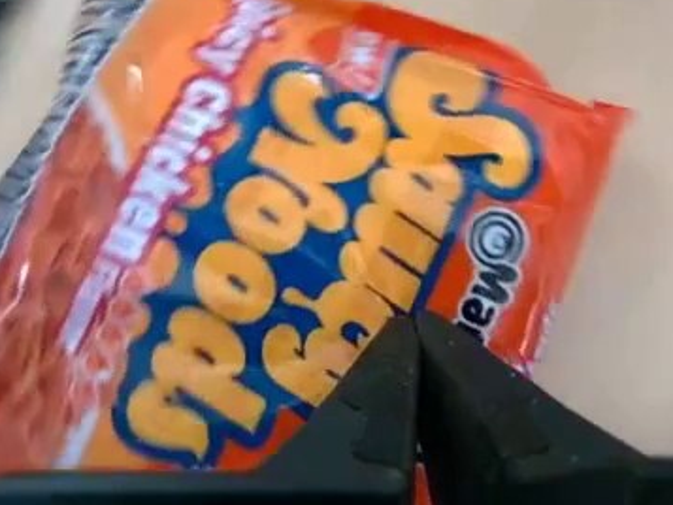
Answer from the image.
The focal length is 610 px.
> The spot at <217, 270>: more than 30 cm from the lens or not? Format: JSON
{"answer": false}
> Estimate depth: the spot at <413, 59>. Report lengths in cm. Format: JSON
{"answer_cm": 11.9}
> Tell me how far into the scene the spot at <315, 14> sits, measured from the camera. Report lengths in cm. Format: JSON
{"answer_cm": 12.3}
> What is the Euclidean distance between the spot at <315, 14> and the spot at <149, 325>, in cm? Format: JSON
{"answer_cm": 6.9}
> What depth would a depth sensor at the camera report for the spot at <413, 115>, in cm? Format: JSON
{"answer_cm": 11.6}
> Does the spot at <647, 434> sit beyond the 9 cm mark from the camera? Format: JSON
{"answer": true}
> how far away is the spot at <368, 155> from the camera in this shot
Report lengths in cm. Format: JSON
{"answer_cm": 11.5}
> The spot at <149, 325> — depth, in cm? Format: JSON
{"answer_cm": 11.2}
